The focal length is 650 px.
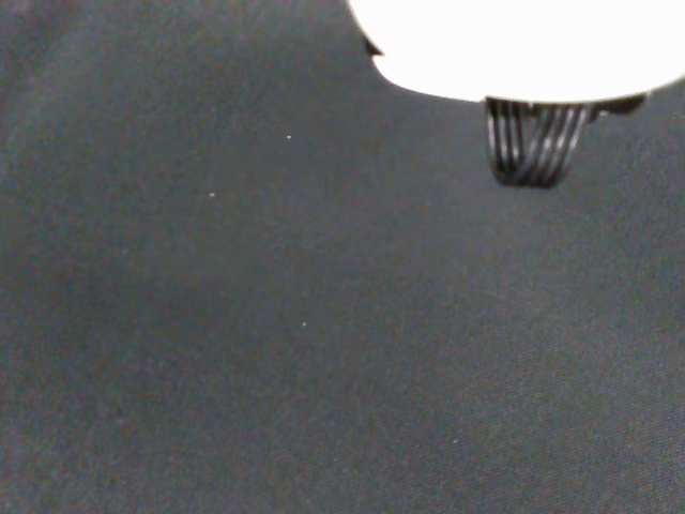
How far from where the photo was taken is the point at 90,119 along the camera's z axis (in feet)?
0.61

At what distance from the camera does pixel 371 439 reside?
16.8 centimetres

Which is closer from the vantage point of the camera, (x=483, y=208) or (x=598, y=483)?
(x=598, y=483)

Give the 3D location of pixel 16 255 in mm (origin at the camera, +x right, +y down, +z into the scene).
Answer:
(-87, -1, 174)

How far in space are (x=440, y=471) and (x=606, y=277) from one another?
73mm

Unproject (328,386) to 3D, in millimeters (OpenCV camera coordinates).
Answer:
(-5, 34, 171)

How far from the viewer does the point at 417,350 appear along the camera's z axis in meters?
0.18

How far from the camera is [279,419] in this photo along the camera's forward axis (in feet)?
0.55

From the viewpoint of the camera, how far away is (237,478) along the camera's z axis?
0.533 feet

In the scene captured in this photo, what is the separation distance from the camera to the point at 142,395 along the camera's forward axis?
166 mm

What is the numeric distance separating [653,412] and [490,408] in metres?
0.04

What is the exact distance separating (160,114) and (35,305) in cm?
6.3

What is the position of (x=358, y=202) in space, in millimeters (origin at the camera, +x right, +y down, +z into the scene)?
(4, -16, 188)

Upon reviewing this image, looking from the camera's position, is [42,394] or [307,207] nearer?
[42,394]

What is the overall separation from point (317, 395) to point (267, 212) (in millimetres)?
53

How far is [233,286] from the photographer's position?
0.581 feet

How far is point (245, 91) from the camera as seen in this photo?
0.20 metres

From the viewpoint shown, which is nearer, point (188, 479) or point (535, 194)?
point (188, 479)

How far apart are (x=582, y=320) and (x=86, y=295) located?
0.14 m

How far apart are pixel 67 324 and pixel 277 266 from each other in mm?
56

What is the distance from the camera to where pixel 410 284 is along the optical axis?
7.17 inches
